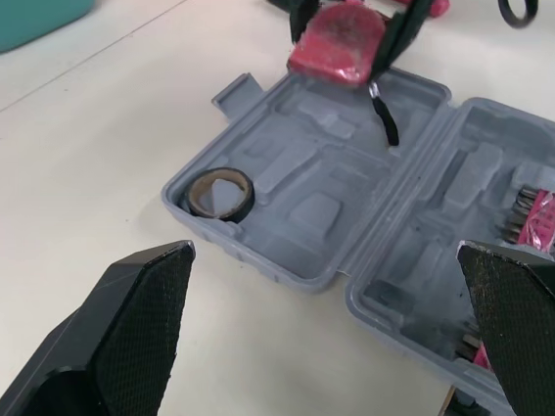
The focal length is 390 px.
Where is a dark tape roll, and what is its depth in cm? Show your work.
Position in the image: (205, 179)
Opposite edges: (186, 187), (253, 199)
Apparent size = √((253 - 186)² + (199 - 187)²) = 68 px
True size ≈ 4.5 cm
Distance = focal length × true size / apparent size = 390 × 4.5 / 68 = 25.8 cm
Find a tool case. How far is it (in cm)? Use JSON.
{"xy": [356, 207], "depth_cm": 24.5}
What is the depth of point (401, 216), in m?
0.22
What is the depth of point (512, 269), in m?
0.08
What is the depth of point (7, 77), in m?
0.35
